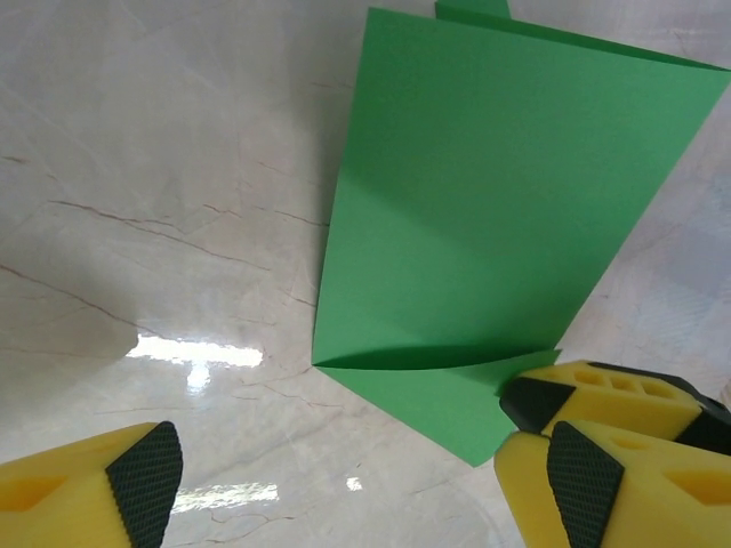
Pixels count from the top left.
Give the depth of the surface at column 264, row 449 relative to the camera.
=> Approximately 5.6 inches.
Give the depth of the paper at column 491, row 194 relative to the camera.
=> Approximately 4.6 inches.
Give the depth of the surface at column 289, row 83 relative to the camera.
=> Approximately 3.9 inches.
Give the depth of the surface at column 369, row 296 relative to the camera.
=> Approximately 5.2 inches.
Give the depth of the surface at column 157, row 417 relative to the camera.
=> Approximately 4.6 inches.
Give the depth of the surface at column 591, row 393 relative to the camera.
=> Approximately 6.2 inches.
